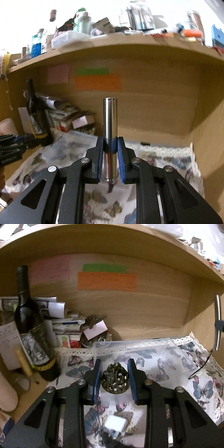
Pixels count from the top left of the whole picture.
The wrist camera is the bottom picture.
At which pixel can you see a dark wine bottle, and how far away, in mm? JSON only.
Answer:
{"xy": [29, 327], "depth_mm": 161}

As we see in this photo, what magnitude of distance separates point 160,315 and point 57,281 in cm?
43.2

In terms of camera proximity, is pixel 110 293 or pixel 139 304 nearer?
pixel 110 293

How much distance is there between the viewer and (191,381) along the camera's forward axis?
245mm

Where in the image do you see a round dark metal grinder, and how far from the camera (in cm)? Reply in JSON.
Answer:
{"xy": [114, 380], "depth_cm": 10.2}

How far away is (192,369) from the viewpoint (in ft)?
0.939

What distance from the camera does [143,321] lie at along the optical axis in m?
0.430

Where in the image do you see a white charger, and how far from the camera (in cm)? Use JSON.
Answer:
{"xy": [116, 423], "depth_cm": 14.0}

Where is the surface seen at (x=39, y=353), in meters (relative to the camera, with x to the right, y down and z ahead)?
(-0.161, 0.039, 0.192)

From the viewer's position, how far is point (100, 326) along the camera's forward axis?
326mm

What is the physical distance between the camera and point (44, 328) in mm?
198

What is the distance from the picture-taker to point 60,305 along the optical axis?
0.219 m

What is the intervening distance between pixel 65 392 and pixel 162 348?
411 mm

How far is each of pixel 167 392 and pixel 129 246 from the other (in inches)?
10.86

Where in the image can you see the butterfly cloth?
(201, 386)

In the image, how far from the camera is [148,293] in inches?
14.56

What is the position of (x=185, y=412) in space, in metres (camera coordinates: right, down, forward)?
(0.044, 0.046, 0.040)

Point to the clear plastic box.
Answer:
[132,344]

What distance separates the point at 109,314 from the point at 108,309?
0.78 inches

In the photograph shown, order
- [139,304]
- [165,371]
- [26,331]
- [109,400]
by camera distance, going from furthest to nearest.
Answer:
[139,304]
[165,371]
[109,400]
[26,331]

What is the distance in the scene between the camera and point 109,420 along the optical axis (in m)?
0.151

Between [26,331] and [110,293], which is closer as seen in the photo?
[26,331]
